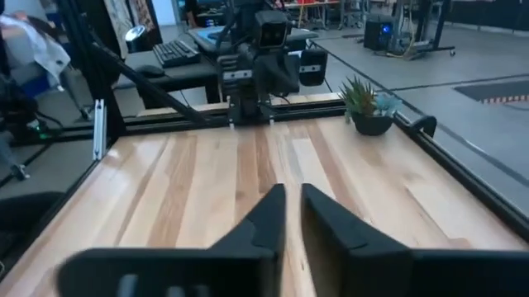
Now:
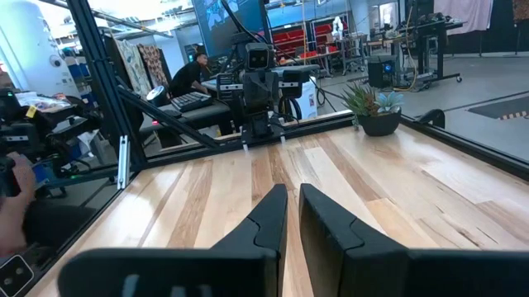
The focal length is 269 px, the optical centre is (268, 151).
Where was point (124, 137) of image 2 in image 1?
[100, 101]
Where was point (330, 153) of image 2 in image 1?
[318, 149]
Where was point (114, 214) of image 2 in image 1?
[90, 193]
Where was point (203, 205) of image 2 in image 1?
[185, 196]
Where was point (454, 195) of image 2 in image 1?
[431, 226]
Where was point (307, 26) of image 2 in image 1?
out of view
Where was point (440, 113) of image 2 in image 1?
[431, 120]
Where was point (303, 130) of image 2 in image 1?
[293, 115]
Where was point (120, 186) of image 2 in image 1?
[96, 157]
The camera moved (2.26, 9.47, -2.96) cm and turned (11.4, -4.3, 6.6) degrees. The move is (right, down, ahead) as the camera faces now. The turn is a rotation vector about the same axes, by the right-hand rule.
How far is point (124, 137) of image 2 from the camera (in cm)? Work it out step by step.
Match in image 1: (100, 101)
Lens distortion: small
Corrected for the turn = (100, 101) rotated by (-11.4, 4.3, -6.6) degrees = (127, 173)
Disparity in y = 173 − 137 = 36 px
Pixels from centre = 173 − 151 = 22 px
Depth = (focal length × move down − pixels from centre × move ahead) ÷ disparity = (269 × 9.47 − 22 × (-2.96)) ÷ 36 = (2547.43 − (-65.12)) ÷ 36 = 2612.55 ÷ 36 = 72.6 cm
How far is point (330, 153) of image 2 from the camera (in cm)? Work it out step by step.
Match in image 1: (318, 149)
Lens distortion: small
Corrected for the turn = (318, 149) rotated by (-11.4, 4.3, -6.6) degrees = (343, 196)
Disparity in y = 196 − 153 = 43 px
Pixels from centre = 196 − 151 = 45 px
Depth = (focal length × move down − pixels from centre × move ahead) ÷ disparity = (269 × 9.47 − 45 × (-2.96)) ÷ 43 = (2547.43 − (-133.2)) ÷ 43 = 2680.63 ÷ 43 = 62.3 cm
